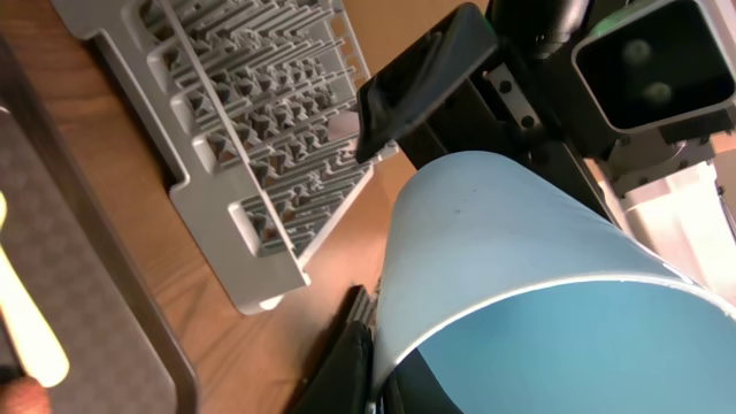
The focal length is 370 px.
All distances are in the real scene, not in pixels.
the spot at pixel [139, 94] distance from the spot at pixel [277, 25]	30.2 centimeters
the spot at pixel [93, 389] depth value	27.3 centimeters
nearer to lens (the spot at pixel [139, 94] / the spot at pixel [277, 25])	the spot at pixel [139, 94]
